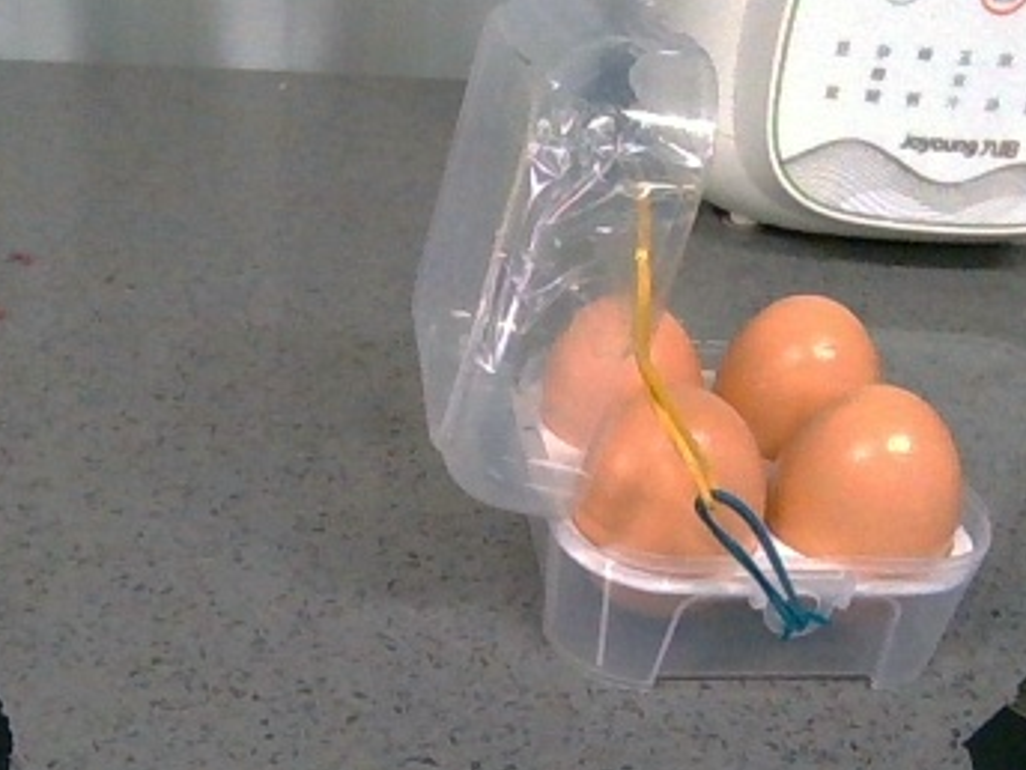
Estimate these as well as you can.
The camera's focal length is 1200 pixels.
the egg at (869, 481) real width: 4 centimeters.
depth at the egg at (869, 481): 25 centimeters.
